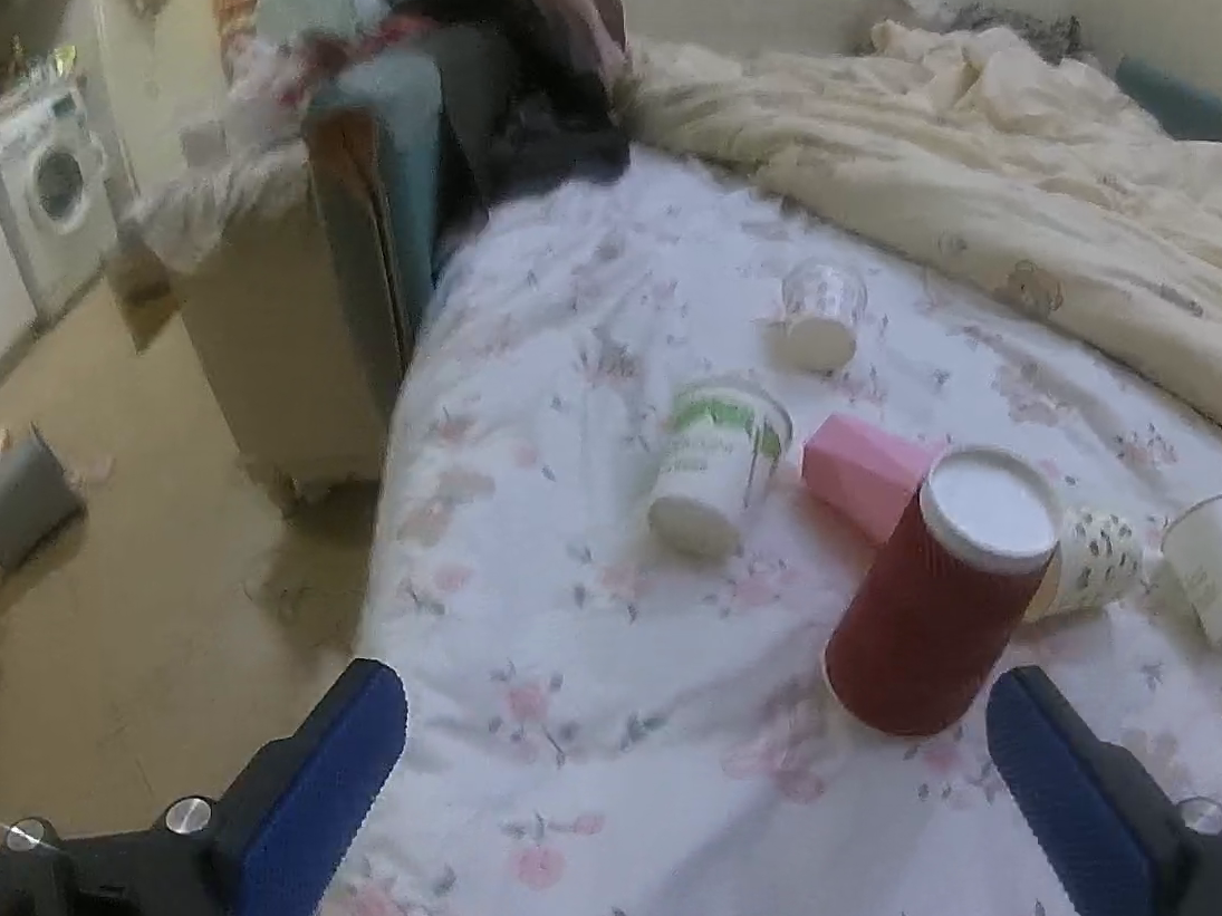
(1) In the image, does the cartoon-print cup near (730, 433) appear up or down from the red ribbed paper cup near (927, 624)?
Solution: up
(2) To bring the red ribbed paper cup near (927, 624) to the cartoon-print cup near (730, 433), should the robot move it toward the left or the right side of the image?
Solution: left
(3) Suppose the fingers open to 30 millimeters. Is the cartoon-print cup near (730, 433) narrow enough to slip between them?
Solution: no
